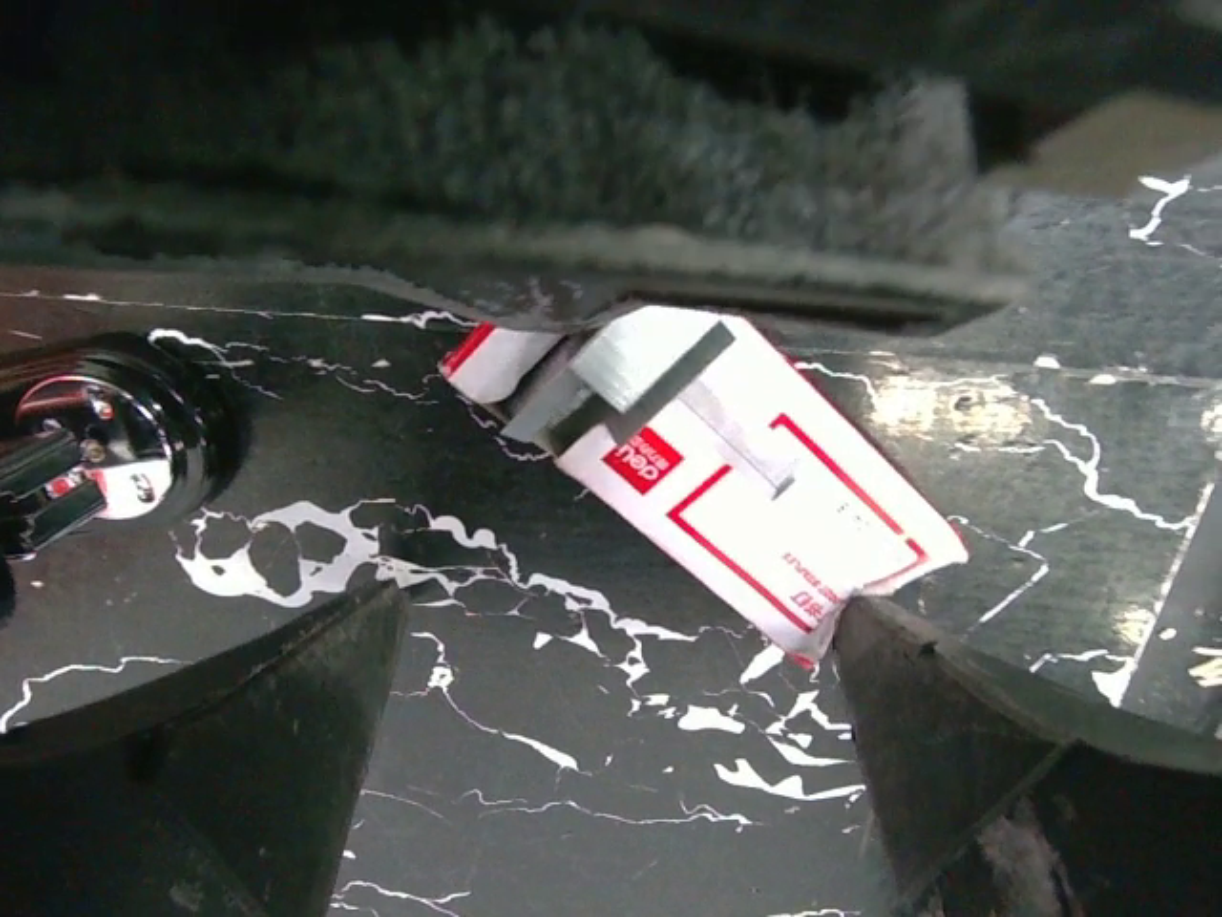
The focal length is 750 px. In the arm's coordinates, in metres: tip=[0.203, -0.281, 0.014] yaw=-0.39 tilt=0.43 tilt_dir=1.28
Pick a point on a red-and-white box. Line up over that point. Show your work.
Red-and-white box: pixel (749, 478)
Spot straight below the gripper: (604, 560)
Error right in the picture ~ 0.026 m
Error up in the picture ~ 0.025 m
Picture right, in the arm's axes = (cos(yaw), sin(yaw)) = (cos(-0.39), sin(-0.39)) = (0.925, -0.380)
Picture up, in the arm's axes = (-sin(yaw), cos(yaw)) = (0.380, 0.925)
Move = error right * picture right + error up * picture up = 0.026 * (0.925, -0.380) + 0.025 * (0.380, 0.925) = (0.034, 0.013) m
New position = tip + move = (0.203, -0.281) + (0.034, 0.013) = (0.237, -0.268) m
Length of the move = sqrt(0.034**2 + 0.013**2) = 0.036 m
Lined up before moving (within 0.02 m)? 0.036 >= 0.02, so no
